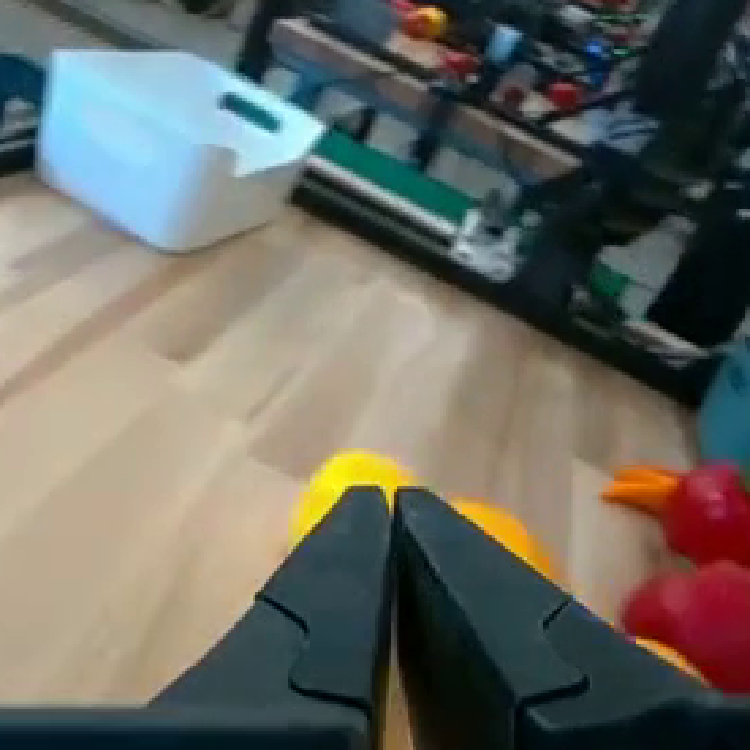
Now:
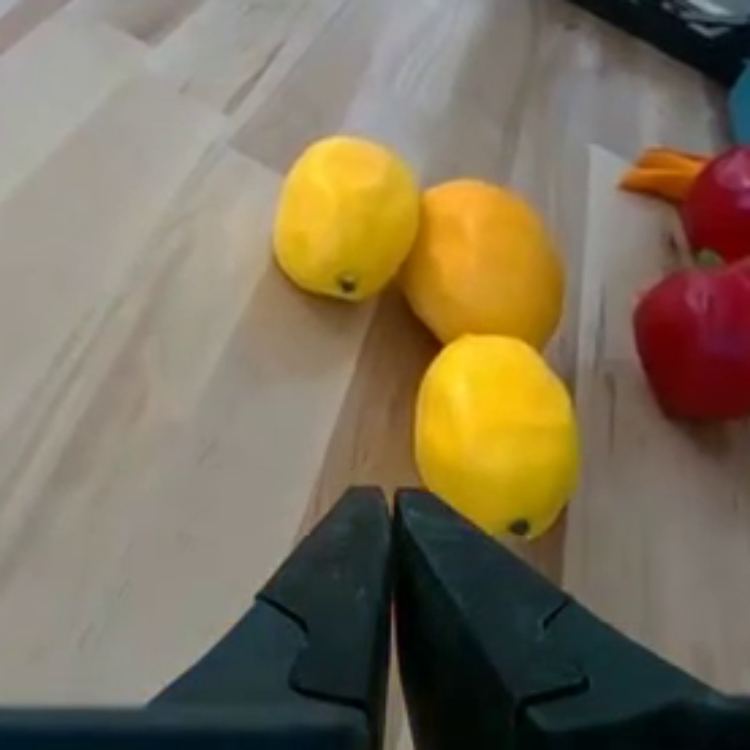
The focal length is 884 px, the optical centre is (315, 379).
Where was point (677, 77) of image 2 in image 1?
[649, 401]
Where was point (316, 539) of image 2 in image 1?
on the gripper
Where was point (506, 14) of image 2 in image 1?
[494, 345]
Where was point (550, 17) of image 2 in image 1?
[533, 348]
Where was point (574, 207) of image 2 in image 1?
[560, 515]
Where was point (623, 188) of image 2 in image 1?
[605, 499]
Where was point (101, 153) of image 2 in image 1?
[137, 454]
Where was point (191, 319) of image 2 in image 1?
[208, 605]
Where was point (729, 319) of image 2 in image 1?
[704, 619]
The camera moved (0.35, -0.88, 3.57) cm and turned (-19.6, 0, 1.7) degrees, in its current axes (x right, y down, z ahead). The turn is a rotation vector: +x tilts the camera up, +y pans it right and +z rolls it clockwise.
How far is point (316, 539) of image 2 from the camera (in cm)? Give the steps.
Same point in image 1: it moves with the camera, so can't triangulate
Depth ≈ 8.9 cm
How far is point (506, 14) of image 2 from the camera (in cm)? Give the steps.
Same point in image 1: (494, 345)
Lens distortion: small
With the camera's turn undone = (494, 345) rotated by (19.6, 0, -1.7) degrees = (502, 19)
Disparity in y = 19 - 14 = 5 px, too small to triangulate
Depth ≈ 58.0 cm
